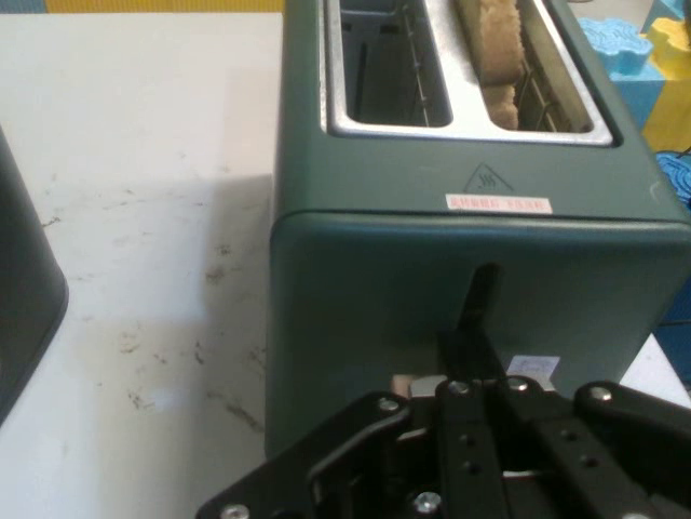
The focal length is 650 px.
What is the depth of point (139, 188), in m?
0.410
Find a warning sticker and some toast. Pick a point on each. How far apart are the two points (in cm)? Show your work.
Warning sticker: pixel (500, 202), depth ~ 18.4 cm
Toast: pixel (498, 50), depth ~ 21.9 cm
Offset in the image plane ~ 5.4 cm
Depth offset = 21.9 - 18.4 = 3.5 cm
Total distance = sqrt(offset in the image plane**2 + depth offset**2) = sqrt(5.4**2 + 3.5**2) = 6.4 cm
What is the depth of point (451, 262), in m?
0.182
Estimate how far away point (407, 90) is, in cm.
29.7
